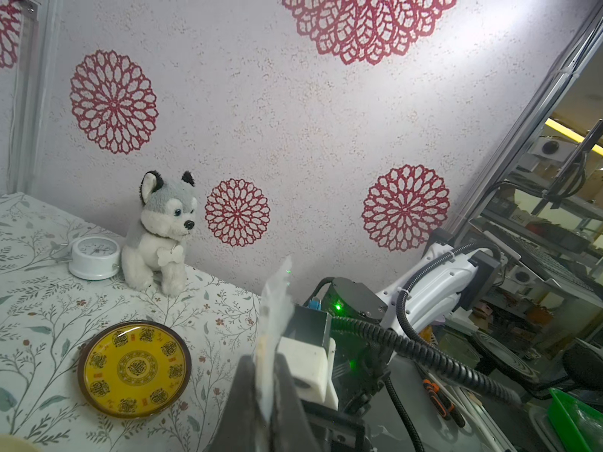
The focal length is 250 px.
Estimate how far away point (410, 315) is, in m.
0.326
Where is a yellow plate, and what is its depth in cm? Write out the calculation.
Position in the image: (133, 368)
Edge pixels: (134, 321), (134, 417)
Apparent size = 417 - 321 = 96 px
True size ≈ 14.4 cm
Distance = focal length · true size / apparent size = 250 · 14.4 / 96 = 37.5 cm
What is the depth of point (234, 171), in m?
0.638
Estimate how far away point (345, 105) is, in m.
0.580
